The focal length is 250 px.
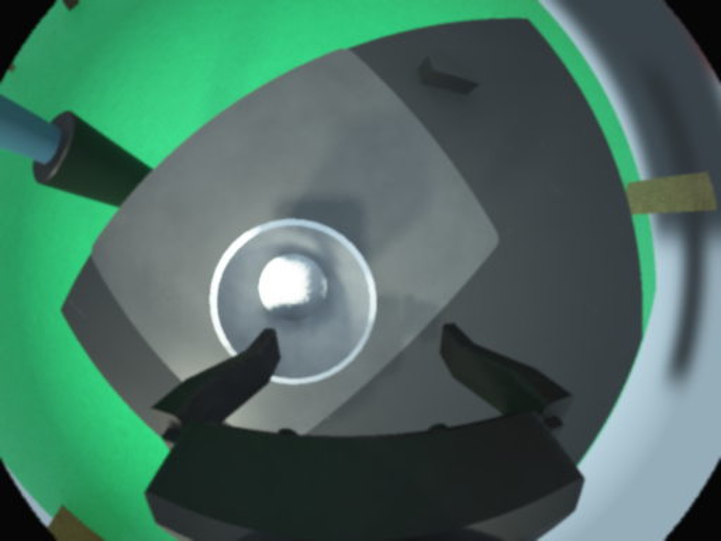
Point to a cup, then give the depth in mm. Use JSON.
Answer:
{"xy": [295, 297], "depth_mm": 197}

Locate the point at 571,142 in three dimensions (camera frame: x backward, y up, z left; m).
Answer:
(-0.309, 0.236, -0.390)

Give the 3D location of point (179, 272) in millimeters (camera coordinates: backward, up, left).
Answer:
(-174, -2, 151)

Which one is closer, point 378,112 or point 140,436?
point 378,112

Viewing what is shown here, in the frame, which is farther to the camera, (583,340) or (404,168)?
(583,340)

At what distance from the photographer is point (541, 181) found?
0.278 metres

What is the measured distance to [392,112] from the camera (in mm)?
216

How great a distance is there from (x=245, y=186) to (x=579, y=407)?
0.750 m

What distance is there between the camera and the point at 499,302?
0.260m

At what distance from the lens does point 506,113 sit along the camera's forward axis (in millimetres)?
259

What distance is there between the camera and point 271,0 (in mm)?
668

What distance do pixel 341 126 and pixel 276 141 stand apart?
60 millimetres

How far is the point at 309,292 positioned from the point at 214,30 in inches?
52.23

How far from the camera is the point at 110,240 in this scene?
0.151 meters

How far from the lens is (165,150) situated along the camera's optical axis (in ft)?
2.107

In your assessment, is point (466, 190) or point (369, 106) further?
point (466, 190)

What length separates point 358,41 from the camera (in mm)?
801

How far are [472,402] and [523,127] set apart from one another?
37.9cm
